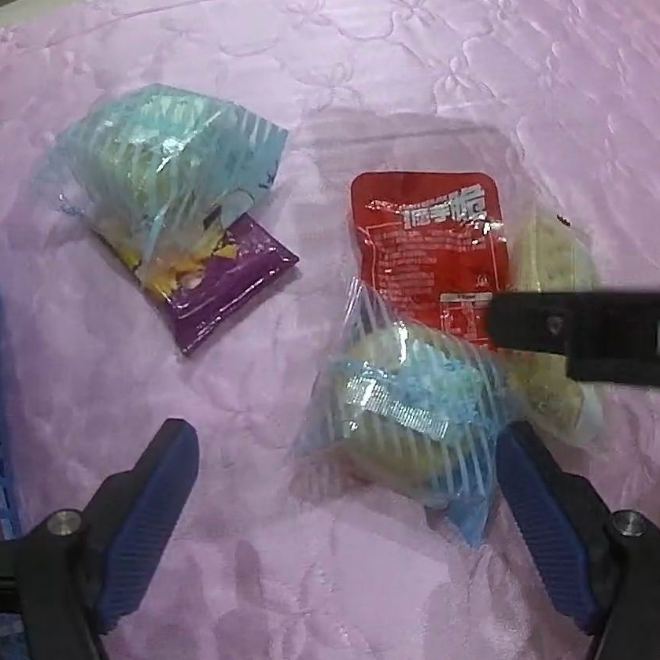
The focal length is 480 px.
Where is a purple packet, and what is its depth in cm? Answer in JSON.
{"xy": [225, 288], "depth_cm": 16.6}
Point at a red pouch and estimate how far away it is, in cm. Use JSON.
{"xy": [430, 231], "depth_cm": 18.4}
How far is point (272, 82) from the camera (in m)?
0.22
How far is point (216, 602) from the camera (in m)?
0.13
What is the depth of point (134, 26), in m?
0.24
